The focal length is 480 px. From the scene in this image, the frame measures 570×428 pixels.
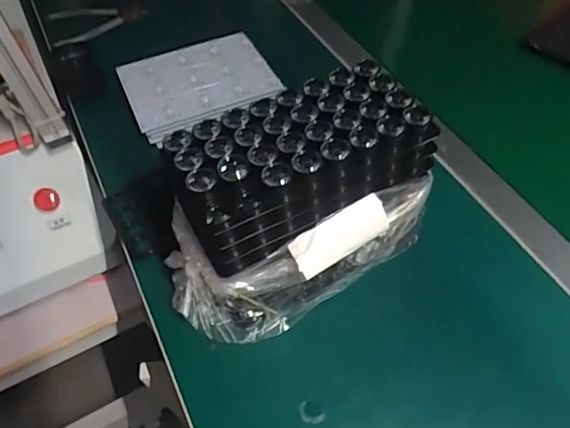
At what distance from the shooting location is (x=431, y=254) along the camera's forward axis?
453 mm

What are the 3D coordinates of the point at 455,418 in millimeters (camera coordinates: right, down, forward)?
(135, 161, 358)

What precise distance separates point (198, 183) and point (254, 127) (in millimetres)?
64

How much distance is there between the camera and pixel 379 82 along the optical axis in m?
0.389

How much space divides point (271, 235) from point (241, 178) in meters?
0.046

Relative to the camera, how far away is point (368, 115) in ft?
1.213

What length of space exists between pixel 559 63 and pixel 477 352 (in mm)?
441

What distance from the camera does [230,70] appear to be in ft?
2.114

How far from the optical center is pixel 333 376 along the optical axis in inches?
15.54

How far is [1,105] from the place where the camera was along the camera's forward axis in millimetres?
593

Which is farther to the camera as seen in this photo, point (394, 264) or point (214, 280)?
point (394, 264)

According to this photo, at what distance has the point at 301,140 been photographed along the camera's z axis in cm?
36.0

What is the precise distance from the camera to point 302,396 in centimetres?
38.8

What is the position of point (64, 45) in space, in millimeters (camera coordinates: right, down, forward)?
(-300, -227, 718)

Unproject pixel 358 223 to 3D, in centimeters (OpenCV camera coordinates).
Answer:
(5.8, 0.8, 37.8)

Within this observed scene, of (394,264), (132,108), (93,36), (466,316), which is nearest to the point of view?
(466,316)

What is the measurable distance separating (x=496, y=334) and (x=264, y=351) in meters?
0.203

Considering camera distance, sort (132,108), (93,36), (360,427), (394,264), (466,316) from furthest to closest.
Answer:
(93,36) > (132,108) > (394,264) > (466,316) > (360,427)

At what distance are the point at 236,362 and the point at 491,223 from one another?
0.276 metres

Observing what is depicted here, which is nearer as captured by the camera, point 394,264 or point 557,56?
point 394,264

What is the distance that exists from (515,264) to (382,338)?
14.9 cm

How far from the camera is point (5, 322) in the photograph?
0.736m

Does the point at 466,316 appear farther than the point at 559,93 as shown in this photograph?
No
